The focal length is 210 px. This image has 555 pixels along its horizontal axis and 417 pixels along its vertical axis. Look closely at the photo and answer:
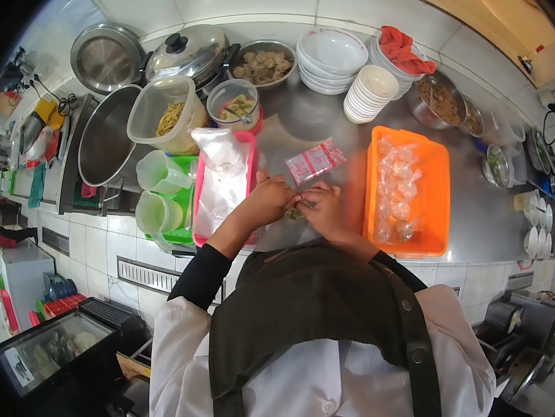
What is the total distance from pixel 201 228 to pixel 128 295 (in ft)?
5.71

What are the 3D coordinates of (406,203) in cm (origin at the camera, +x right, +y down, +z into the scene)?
(30.7, -1.6, 44.3)

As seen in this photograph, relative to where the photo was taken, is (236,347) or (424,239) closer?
(236,347)

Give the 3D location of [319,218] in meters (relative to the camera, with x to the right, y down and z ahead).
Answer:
(0.079, 0.018, 0.395)

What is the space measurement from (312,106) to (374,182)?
0.34 m

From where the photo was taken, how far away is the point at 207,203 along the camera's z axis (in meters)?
0.52

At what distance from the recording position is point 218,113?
0.55 m

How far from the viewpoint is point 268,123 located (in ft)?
1.82

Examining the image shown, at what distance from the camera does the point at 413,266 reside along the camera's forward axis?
1283mm

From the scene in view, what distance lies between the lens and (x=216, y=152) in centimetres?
45.3

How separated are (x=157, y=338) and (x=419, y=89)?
84.9cm

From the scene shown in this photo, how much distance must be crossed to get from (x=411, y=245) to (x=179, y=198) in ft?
2.15

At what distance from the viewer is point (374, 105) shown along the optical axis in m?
0.42

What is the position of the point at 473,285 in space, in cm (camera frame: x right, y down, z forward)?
(198.6, 76.3, 136.7)

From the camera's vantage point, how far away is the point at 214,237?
36.1cm

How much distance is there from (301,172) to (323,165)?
2.41 inches

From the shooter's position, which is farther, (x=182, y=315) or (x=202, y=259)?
(x=202, y=259)

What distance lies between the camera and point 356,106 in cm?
46.6

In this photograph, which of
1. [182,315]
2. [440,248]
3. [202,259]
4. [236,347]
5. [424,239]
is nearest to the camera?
[236,347]

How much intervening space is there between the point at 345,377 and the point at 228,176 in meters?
0.48

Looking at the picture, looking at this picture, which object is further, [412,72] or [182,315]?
[412,72]

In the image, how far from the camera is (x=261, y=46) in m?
0.53

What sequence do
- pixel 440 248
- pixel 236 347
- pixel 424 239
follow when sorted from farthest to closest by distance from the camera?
pixel 424 239, pixel 440 248, pixel 236 347
